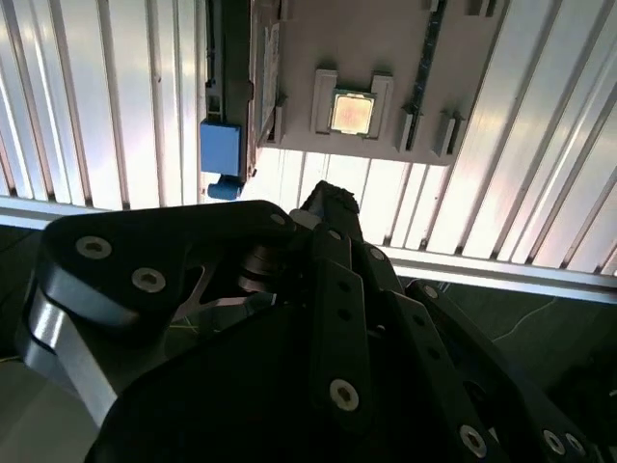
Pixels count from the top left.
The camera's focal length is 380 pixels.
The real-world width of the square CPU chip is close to 3.4 centimetres.
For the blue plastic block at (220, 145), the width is 2.1 centimetres.
